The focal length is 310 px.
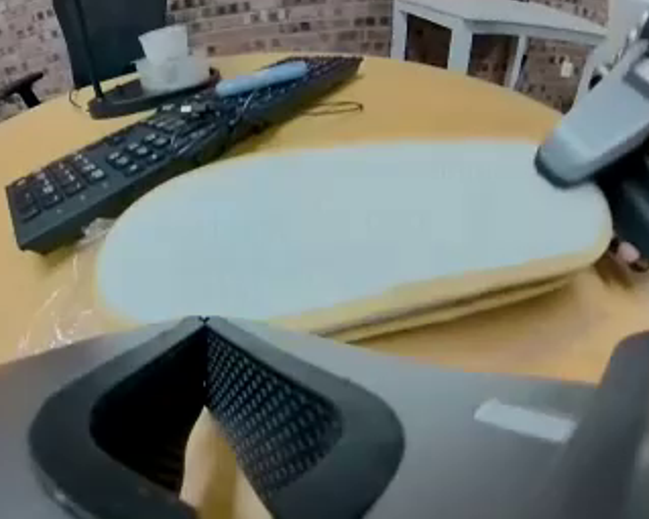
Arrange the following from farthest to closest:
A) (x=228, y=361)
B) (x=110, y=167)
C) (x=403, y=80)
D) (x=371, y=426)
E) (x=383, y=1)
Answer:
1. (x=383, y=1)
2. (x=403, y=80)
3. (x=110, y=167)
4. (x=228, y=361)
5. (x=371, y=426)

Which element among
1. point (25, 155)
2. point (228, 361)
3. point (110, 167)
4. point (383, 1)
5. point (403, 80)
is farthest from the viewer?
point (383, 1)

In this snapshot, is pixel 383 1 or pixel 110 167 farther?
pixel 383 1

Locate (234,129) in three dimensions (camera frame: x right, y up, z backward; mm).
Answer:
(-73, 113, -244)

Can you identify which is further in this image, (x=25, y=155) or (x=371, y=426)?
(x=25, y=155)

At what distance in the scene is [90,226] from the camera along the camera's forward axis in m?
0.168

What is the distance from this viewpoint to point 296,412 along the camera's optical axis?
3.12 inches

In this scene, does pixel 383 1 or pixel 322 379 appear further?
pixel 383 1

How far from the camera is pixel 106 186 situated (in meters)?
0.178

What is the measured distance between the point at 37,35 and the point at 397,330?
1981 millimetres

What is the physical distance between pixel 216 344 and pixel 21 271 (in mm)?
183

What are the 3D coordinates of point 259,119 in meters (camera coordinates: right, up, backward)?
(-0.055, 0.130, -0.263)

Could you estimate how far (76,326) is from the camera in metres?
0.137

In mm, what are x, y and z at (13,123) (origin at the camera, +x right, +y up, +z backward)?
(-525, 213, -307)

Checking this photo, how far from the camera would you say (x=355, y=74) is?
41.1cm

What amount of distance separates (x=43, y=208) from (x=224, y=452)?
7.84 inches

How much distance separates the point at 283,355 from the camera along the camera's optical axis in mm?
91

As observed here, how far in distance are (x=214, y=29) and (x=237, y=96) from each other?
129.3 centimetres

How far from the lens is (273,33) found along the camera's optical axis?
3.996 ft

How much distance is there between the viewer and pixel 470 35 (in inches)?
35.95

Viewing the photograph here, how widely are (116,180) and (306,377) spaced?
7.78 inches

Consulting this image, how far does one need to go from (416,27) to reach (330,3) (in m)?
0.476

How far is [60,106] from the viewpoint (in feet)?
1.129
